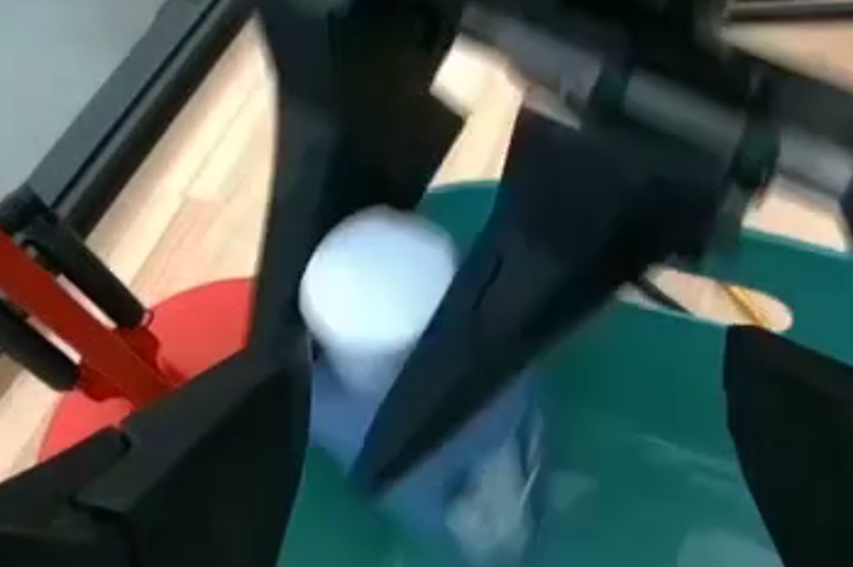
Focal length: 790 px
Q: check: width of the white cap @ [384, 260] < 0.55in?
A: no
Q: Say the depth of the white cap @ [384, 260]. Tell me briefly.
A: The depth of the white cap @ [384, 260] is 143mm.
